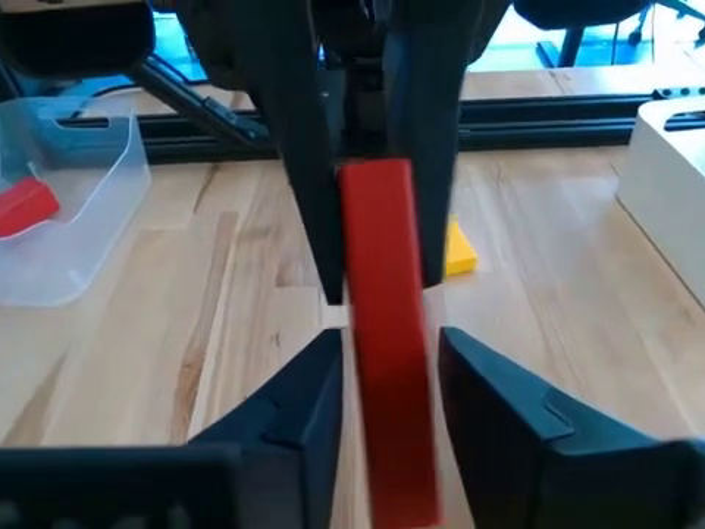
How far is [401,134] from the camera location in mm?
105

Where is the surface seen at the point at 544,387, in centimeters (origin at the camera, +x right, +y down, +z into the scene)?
(3.1, 2.0, 7.6)

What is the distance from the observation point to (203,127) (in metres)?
0.485

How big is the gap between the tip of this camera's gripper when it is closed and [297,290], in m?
0.276

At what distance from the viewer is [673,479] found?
0.038m

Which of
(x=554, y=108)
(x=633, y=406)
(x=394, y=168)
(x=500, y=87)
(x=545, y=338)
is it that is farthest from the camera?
(x=500, y=87)

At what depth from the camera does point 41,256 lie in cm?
34.2

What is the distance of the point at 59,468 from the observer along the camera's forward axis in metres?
0.035

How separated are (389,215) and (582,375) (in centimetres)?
28.1

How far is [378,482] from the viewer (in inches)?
3.82

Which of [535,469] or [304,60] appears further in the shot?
[304,60]

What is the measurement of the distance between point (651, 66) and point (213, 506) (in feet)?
2.507

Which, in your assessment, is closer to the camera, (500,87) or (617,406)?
(617,406)

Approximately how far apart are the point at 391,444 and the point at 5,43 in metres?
0.126

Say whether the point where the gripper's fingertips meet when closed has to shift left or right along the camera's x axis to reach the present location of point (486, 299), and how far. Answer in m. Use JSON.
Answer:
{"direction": "right", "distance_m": 0.094}

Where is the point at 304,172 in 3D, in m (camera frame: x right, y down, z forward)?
(-0.010, -0.019, 0.101)

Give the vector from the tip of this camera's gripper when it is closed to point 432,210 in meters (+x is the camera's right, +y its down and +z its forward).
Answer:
(0.007, -0.030, -0.005)

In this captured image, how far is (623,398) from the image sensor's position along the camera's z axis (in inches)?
12.11

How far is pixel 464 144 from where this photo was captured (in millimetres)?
503

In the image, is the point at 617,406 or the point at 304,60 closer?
the point at 304,60

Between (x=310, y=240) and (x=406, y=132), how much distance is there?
1.23 inches

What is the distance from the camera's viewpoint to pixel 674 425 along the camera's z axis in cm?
29.4

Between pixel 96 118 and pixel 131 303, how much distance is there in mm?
211

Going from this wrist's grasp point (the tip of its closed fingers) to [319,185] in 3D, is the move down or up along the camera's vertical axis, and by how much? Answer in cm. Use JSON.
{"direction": "up", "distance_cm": 3.5}

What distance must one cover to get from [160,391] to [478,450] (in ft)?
0.949

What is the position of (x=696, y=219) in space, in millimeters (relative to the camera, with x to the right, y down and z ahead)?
(252, -33, 346)

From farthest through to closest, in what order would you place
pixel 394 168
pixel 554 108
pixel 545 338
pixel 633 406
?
pixel 554 108, pixel 545 338, pixel 633 406, pixel 394 168
